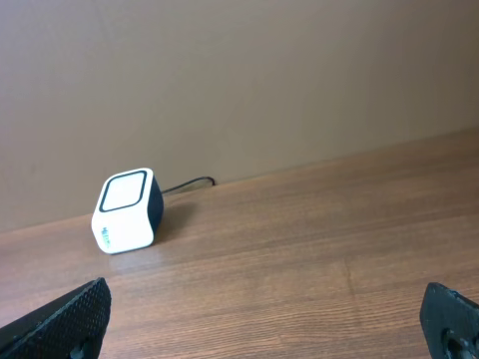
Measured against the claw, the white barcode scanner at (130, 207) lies left.
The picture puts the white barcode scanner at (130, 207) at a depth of 48.6 cm.
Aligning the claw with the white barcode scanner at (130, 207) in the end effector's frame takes 20.6 cm to the left and 17.1 cm down.
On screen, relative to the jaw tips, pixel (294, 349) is lower.
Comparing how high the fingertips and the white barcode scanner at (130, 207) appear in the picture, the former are lower.
